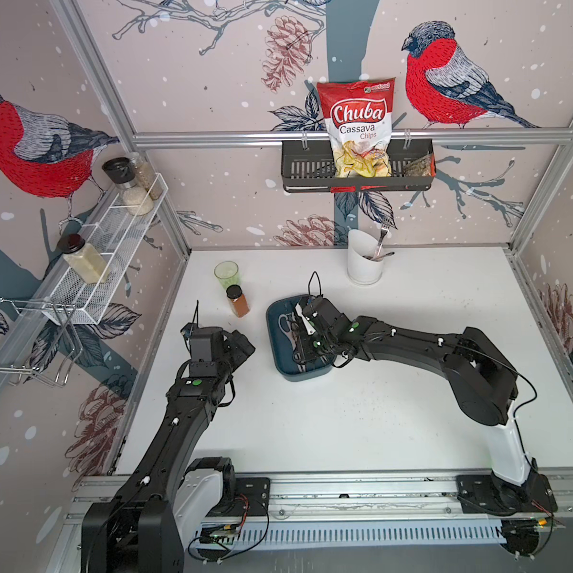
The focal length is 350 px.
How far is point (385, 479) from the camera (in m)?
0.78
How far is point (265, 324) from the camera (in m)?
0.97
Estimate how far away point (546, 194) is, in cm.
107.7
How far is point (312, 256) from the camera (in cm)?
123.8
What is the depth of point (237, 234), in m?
1.24
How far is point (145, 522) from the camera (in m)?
0.39
